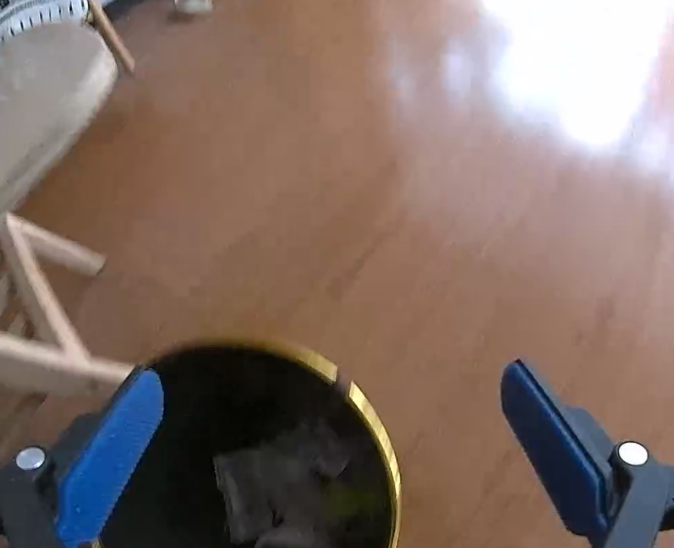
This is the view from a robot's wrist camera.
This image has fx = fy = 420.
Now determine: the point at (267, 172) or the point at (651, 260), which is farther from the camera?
The point at (267, 172) is the farther one.
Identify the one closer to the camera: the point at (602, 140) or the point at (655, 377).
The point at (655, 377).
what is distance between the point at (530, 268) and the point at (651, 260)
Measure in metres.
Approximately 0.228 m.
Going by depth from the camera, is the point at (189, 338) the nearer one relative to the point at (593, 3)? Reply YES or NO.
YES
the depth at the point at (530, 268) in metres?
The camera is 0.591 m from the point at (530, 268).
